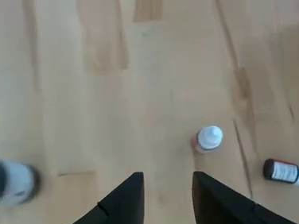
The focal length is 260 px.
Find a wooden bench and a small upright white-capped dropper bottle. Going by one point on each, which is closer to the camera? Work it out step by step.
Wooden bench: pixel (133, 79), depth ≈ 24.5 cm
Small upright white-capped dropper bottle: pixel (208, 139), depth ≈ 19.9 cm
Compare the depths: 19.9 < 24.5
Closer to the camera: small upright white-capped dropper bottle
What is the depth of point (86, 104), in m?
0.24
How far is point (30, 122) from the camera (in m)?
0.24
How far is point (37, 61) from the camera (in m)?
0.25
